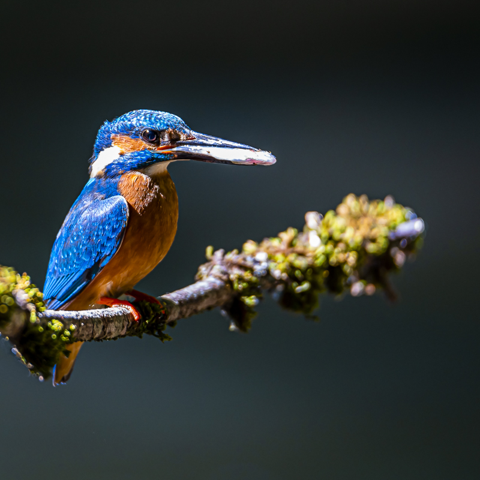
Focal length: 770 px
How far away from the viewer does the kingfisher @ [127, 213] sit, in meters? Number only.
0.298

